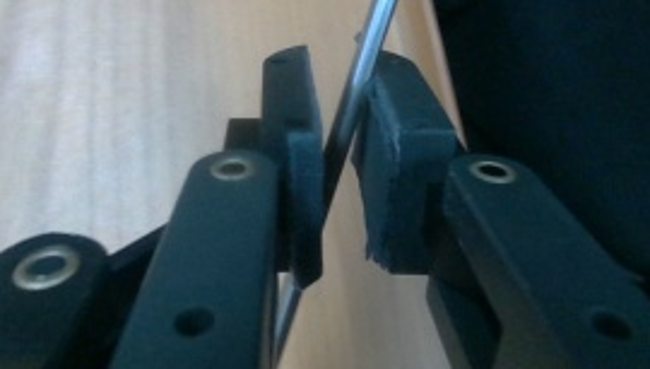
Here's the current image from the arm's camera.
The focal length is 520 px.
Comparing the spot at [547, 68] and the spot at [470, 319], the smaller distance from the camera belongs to the spot at [470, 319].
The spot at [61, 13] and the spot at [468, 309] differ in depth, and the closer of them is the spot at [468, 309].
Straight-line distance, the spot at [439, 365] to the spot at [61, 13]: 15.5 cm.
